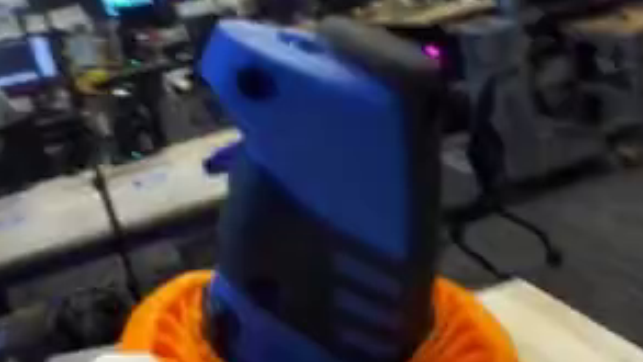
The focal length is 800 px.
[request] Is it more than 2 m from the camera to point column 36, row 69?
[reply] Yes
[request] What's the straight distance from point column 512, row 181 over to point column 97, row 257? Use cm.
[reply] 259.0 cm
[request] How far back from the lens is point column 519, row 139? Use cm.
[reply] 426.2 cm
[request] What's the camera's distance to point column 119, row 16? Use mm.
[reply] 5905 mm
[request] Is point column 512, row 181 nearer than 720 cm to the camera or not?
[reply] Yes
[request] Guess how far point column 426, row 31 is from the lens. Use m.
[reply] 5.223 m
